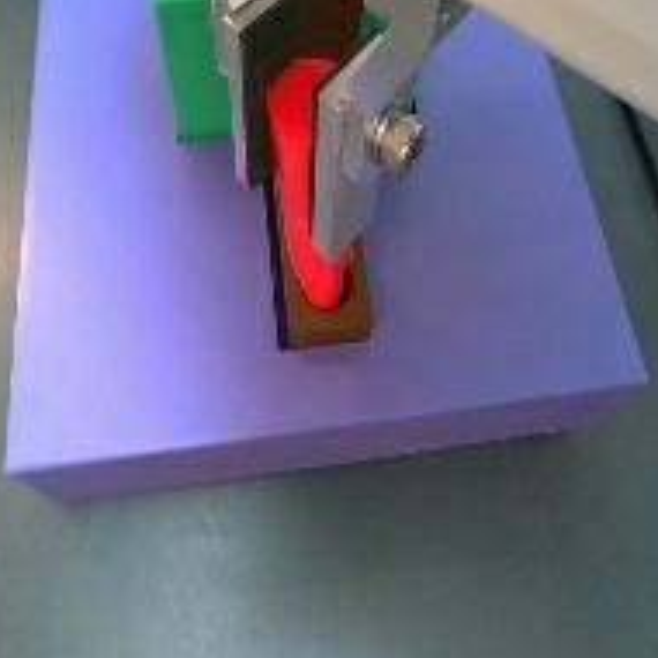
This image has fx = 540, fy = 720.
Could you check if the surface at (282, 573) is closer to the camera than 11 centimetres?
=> No
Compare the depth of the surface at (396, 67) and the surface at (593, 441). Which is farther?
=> The surface at (593, 441)
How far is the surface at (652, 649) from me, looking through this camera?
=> 23.3 centimetres
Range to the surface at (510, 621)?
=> 23.0 centimetres
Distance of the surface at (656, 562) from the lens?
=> 24.3 centimetres
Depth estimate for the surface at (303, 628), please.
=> 22.1 centimetres
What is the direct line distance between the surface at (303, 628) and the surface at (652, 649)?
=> 14.0 centimetres
